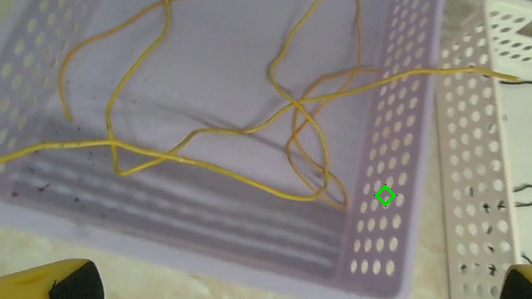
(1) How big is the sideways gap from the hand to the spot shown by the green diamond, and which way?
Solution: 2.4 in right
